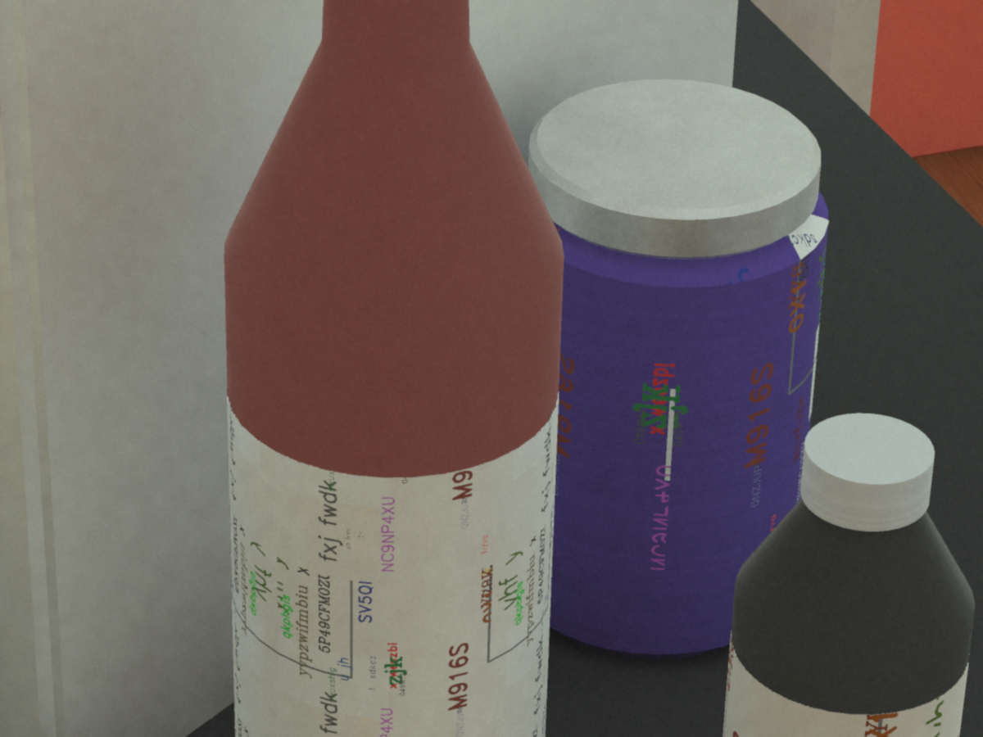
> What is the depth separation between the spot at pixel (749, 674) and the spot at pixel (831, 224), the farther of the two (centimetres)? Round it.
Approximately 35cm.
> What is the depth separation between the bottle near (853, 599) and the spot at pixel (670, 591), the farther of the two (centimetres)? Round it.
Approximately 14cm.
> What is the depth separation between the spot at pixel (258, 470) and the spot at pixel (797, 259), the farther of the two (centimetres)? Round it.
Approximately 12cm.
